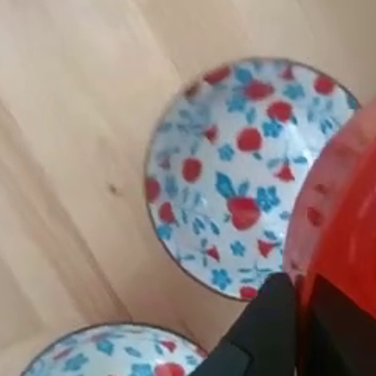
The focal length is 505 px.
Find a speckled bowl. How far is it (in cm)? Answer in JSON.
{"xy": [236, 171], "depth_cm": 29.1}
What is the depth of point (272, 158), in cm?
29.2
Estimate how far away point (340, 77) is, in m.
0.301
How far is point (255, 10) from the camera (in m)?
0.291
